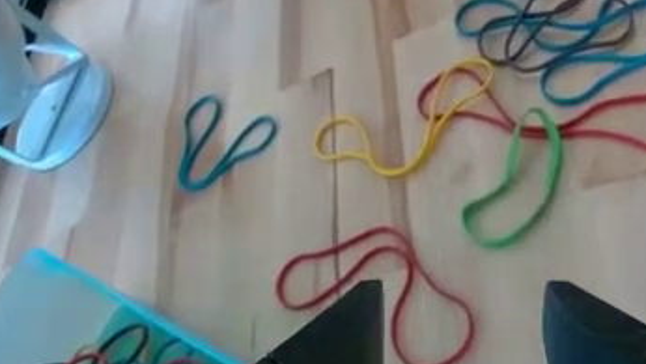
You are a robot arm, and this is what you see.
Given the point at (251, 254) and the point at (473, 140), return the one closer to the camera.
the point at (473, 140)
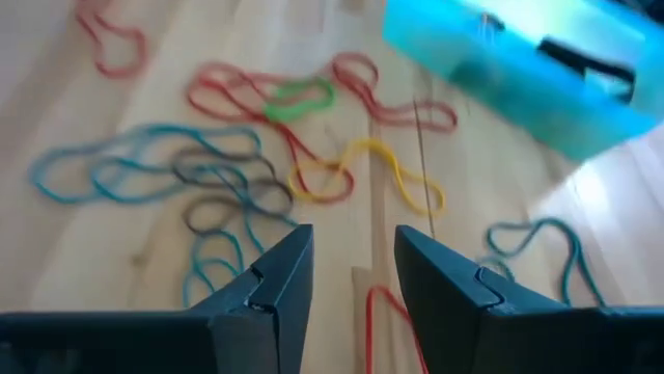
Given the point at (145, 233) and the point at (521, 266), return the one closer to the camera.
the point at (145, 233)
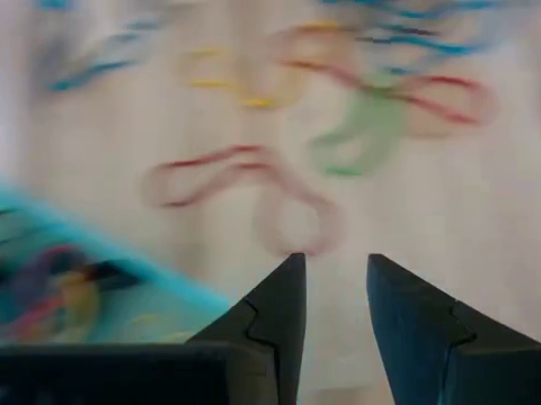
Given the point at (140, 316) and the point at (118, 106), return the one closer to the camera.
the point at (140, 316)
